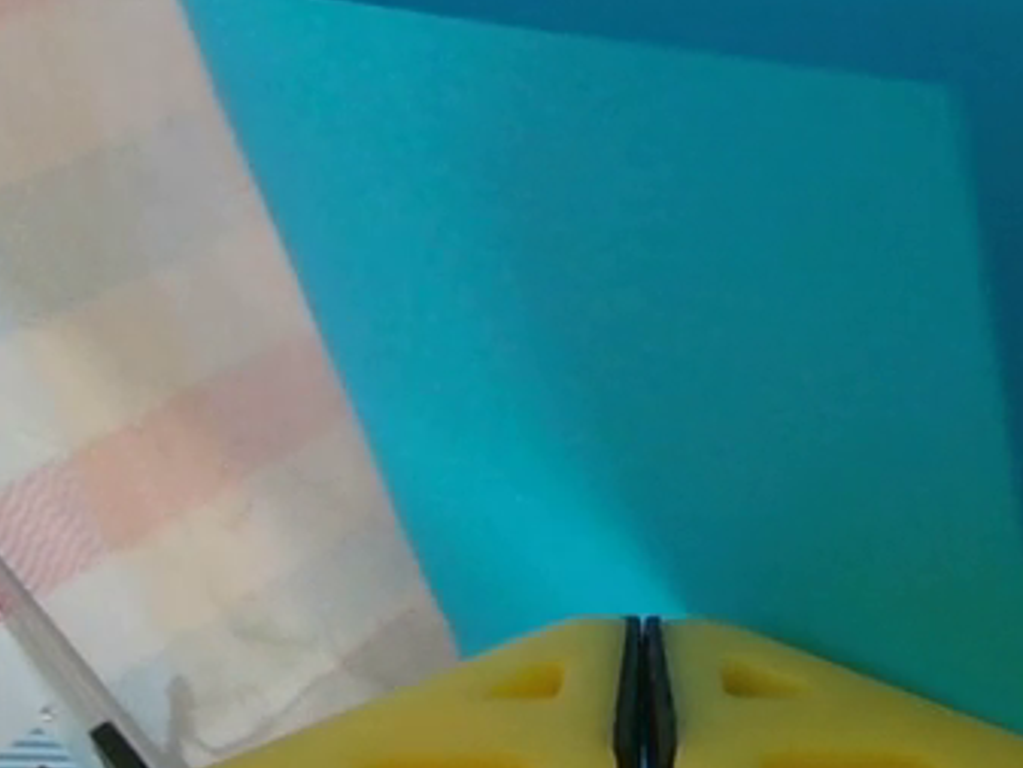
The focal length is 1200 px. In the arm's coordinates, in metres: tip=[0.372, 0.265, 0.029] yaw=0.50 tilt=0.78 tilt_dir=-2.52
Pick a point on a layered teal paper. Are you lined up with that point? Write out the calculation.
Layered teal paper: at (702, 217)
Going straight down, the gripper lands at: (699, 628)
Error right in the image ≈ 0.001 m
Error up in the image ≈ 0.039 m
Image right, in the arm's axes = (cos(yaw), sin(yaw)) = (cos(0.50), sin(0.50)) = (0.878, 0.479)
Image up, in the arm's axes = (-sin(yaw), cos(yaw)) = (-0.479, 0.878)
Move = error right · image right + error up · image up = 0.001 · (0.878, 0.479) + 0.039 · (-0.479, 0.878) = (-0.018, 0.035) m
New position = tip + move = (0.372, 0.265) + (-0.018, 0.035) = (0.354, 0.300) m
Distance to move = √((-0.018)² + 0.035²) = 0.039 m
Lined up (within 0.02 m)? 0.039 ≥ 0.02, so no
